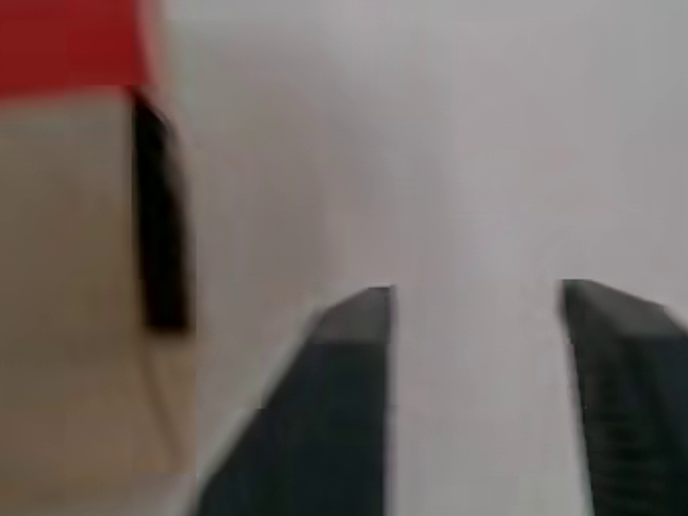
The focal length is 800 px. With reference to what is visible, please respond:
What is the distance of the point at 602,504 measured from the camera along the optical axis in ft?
0.259

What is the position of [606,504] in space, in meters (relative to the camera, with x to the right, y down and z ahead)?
(0.026, 0.025, 0.077)

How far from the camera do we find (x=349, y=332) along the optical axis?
0.081m

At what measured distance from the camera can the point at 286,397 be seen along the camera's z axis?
0.072 metres

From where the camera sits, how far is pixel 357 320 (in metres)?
0.084

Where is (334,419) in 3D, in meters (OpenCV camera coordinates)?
(-0.001, 0.014, 0.070)

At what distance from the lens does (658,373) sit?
0.069 m

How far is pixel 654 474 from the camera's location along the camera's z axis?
0.209 feet

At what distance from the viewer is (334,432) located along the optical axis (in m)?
0.069

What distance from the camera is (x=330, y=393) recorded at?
2.87 inches

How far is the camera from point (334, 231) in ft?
0.656
